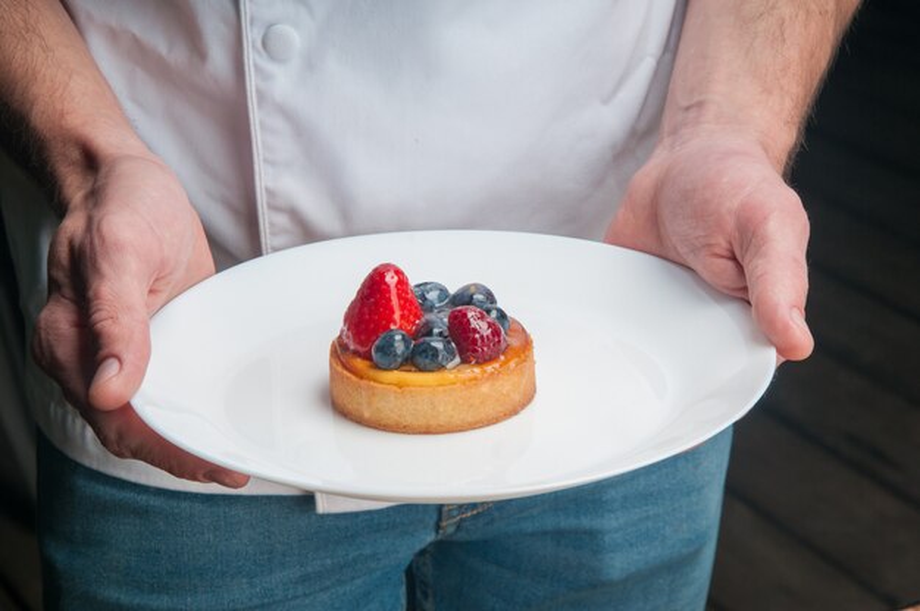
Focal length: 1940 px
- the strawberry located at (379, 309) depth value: 772 mm.
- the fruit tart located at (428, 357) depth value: 788 mm.
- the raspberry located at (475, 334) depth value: 785 mm.
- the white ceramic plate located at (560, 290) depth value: 825 mm.
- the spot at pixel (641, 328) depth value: 792 mm.
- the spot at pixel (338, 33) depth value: 801 mm.
